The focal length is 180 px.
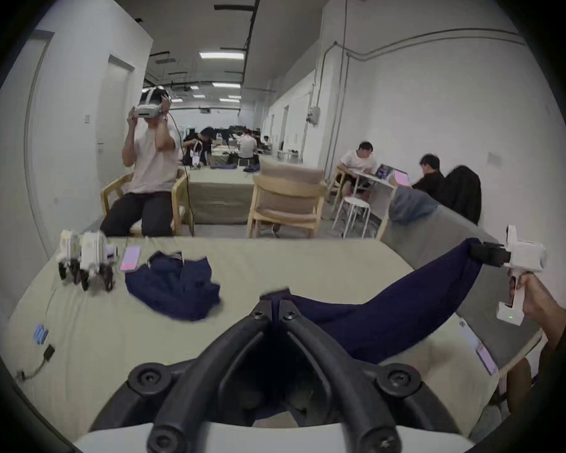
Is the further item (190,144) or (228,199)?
(190,144)

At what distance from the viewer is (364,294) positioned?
0.620m

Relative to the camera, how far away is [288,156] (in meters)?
4.828

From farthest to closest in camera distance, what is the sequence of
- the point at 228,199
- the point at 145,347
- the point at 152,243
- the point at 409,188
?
the point at 228,199 → the point at 409,188 → the point at 152,243 → the point at 145,347

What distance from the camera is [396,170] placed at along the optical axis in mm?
1761

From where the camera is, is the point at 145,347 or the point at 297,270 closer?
the point at 145,347

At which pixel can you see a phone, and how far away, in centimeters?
(130, 257), 56.8 centimeters

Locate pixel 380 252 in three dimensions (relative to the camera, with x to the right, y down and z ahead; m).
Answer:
(0.569, 0.147, 0.942)

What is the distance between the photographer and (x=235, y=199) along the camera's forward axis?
179.4 centimetres

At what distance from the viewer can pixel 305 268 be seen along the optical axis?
72.3cm

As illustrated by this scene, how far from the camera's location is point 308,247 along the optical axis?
88.0 cm

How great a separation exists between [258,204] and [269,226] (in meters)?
0.750

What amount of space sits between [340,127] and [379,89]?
1.125 meters

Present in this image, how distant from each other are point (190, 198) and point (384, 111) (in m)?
3.172

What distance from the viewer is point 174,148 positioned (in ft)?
3.018

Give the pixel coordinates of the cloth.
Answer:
(400, 309)

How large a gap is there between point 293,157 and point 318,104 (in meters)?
1.604

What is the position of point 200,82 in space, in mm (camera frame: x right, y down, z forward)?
(-3147, -5681, 5083)

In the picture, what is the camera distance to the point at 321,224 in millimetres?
2313
